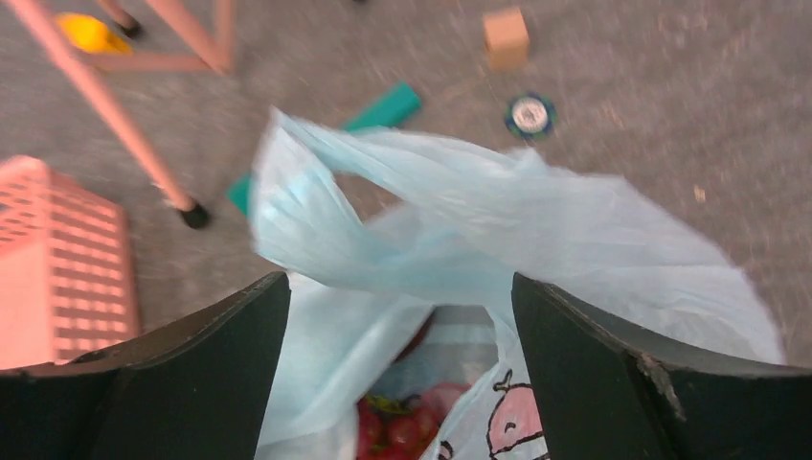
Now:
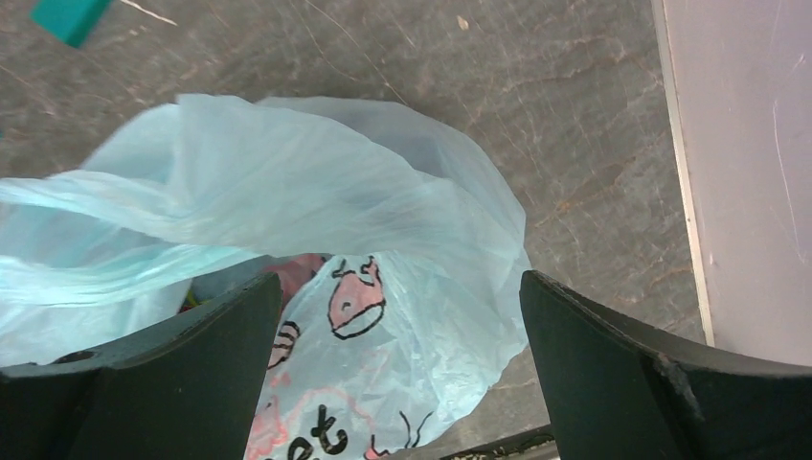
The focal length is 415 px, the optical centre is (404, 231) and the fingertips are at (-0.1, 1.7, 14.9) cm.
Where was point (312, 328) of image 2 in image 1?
[467, 449]
